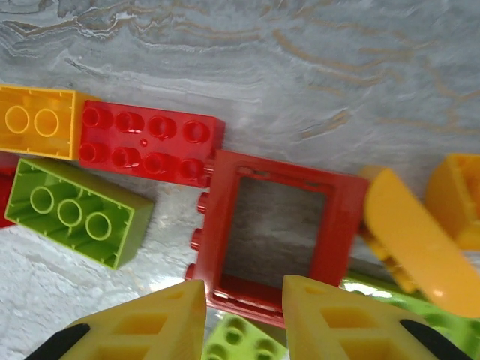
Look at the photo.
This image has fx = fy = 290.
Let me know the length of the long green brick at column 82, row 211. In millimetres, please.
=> 66 mm
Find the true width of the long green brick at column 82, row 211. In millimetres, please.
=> 36 mm
